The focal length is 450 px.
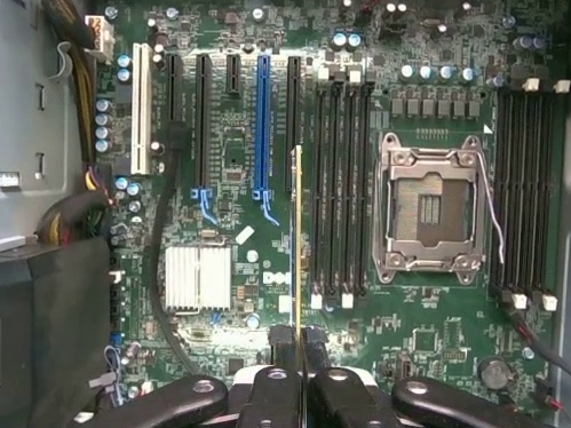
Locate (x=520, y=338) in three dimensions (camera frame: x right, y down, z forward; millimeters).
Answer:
(165, 87, 324)

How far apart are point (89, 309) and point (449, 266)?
0.233 meters

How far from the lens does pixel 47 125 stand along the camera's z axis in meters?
0.253

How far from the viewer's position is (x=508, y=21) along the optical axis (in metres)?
0.305

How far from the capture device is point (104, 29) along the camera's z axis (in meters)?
0.280

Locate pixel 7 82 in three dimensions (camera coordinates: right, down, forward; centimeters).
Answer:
(-13.6, -6.4, 21.1)

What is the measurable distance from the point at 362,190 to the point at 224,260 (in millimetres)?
105

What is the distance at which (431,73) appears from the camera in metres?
0.306

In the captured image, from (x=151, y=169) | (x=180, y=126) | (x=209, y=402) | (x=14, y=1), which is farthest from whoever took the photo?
(x=151, y=169)

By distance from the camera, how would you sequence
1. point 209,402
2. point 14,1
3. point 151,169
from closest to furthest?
point 209,402 → point 14,1 → point 151,169

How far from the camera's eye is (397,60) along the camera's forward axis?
0.306 metres

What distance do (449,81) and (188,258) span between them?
0.214m

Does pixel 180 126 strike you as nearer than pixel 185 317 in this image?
Yes

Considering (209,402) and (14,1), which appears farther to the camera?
(14,1)

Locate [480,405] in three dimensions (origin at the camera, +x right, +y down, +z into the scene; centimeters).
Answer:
(4.1, 4.0, 9.6)

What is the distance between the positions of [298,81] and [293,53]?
21mm

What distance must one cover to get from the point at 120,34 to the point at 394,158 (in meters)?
0.204

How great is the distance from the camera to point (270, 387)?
103 mm

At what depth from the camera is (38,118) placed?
0.242 m

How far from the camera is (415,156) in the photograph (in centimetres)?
30.8

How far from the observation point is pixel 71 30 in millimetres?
238

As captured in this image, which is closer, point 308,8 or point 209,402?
point 209,402
